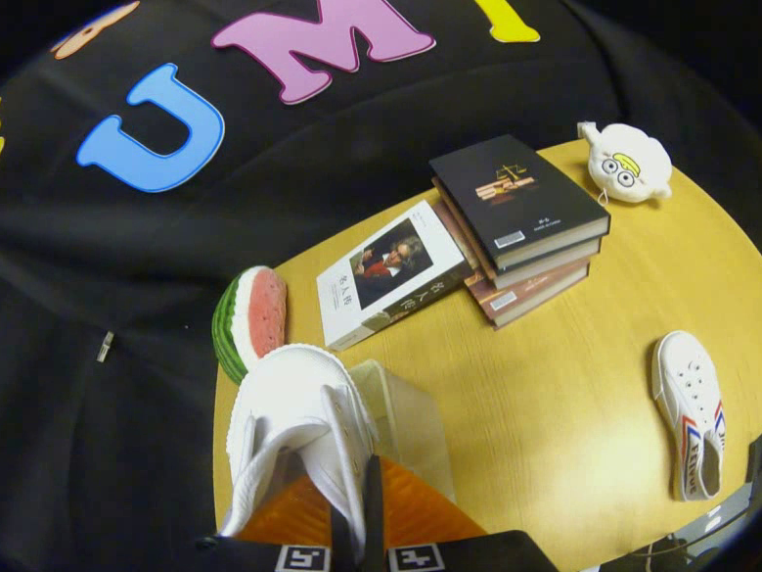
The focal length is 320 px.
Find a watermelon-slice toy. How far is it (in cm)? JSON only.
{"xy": [251, 322], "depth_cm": 51.4}
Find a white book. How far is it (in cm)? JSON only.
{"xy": [391, 275], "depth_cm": 46.8}
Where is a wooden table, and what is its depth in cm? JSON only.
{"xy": [557, 399], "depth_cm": 33.0}
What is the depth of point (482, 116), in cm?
48.5
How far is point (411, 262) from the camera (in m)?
0.452
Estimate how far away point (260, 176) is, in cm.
58.3
